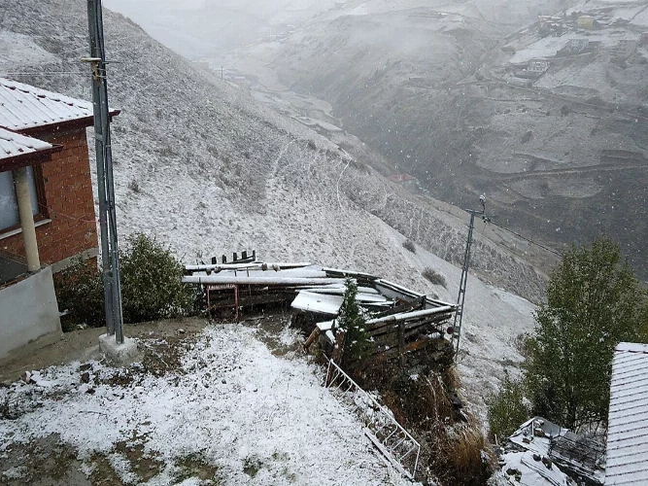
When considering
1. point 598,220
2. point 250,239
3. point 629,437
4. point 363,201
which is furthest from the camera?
point 598,220

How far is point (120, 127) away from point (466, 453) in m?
30.8

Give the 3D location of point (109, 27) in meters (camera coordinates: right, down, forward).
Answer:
(-20.26, -20.31, 47.34)

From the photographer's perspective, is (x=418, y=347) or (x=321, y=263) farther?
(x=321, y=263)

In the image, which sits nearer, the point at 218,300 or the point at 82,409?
the point at 82,409

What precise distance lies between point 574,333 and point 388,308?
7891mm

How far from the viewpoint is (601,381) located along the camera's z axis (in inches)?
650

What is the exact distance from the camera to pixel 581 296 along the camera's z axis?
18.2 meters

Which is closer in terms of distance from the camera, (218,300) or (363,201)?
(218,300)

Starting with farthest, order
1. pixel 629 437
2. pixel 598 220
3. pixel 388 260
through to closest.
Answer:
pixel 598 220
pixel 388 260
pixel 629 437

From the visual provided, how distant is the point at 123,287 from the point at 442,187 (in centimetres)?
7057

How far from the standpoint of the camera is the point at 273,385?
9961 mm

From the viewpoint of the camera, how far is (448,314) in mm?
13164

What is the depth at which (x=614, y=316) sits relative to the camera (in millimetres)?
17800

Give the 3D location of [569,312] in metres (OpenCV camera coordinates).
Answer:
(8.97, 2.53, 18.04)

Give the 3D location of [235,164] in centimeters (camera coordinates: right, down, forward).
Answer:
(-649, -574, 3669)

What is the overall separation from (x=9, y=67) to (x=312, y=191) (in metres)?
22.1

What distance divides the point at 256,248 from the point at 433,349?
16.5 meters

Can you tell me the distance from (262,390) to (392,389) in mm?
2980

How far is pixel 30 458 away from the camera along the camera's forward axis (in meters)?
7.68

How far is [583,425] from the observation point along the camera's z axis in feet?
59.9

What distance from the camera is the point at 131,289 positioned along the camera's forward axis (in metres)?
12.4

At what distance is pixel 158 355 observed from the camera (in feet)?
34.9
